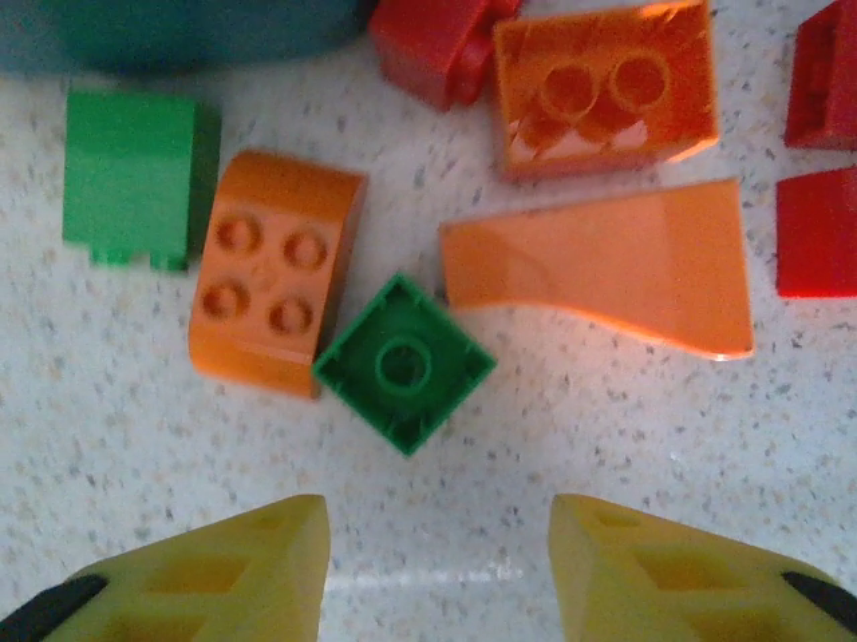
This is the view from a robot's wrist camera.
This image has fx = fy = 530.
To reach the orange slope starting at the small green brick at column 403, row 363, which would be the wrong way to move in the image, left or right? left
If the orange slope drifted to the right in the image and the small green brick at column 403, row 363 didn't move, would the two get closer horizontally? no
